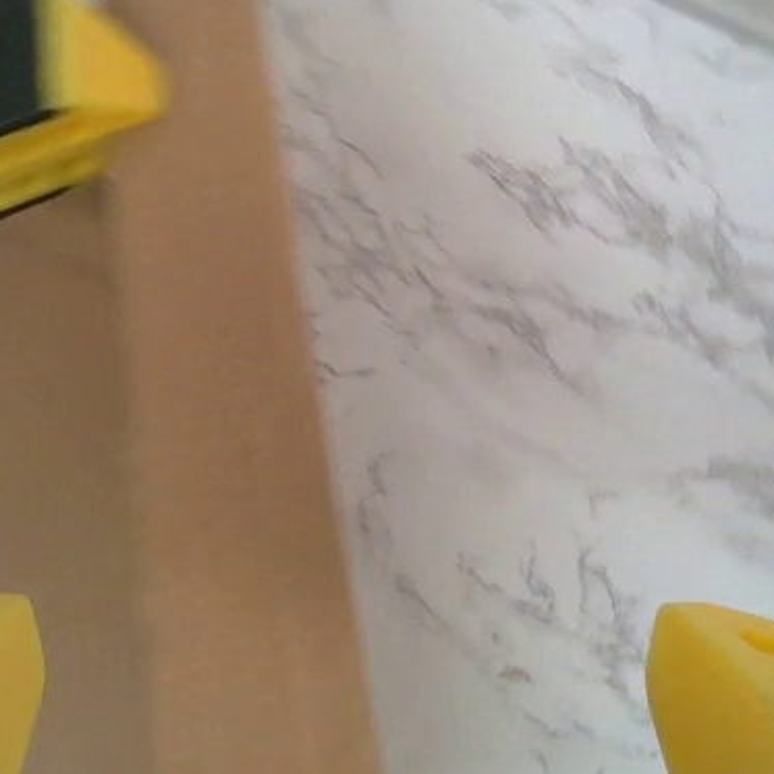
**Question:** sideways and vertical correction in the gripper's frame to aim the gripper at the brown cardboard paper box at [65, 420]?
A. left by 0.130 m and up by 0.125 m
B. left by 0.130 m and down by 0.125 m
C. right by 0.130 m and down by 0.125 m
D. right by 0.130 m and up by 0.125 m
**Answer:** B

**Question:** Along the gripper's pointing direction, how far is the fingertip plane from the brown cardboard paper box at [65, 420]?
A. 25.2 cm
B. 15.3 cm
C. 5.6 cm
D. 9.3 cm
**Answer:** A

